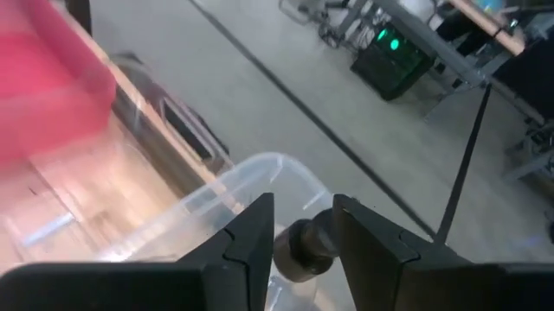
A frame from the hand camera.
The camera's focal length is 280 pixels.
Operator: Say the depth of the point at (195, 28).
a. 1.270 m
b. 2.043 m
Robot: b
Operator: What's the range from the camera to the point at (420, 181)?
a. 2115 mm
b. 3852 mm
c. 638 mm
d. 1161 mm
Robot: a
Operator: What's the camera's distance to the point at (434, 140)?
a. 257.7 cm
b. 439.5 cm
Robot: a
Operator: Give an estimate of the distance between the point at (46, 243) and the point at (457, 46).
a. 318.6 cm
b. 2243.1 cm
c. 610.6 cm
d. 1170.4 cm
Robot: a
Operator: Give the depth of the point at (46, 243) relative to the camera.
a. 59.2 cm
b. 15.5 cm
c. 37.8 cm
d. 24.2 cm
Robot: d
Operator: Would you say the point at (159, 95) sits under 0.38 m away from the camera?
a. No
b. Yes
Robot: b
